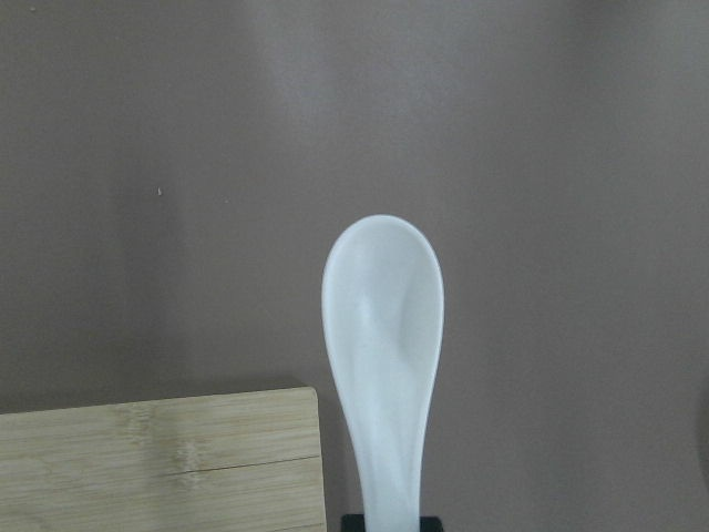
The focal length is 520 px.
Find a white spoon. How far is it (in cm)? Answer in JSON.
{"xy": [382, 283], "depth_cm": 17.3}
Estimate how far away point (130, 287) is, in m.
0.264
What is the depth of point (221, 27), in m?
0.308
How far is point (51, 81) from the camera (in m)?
0.278
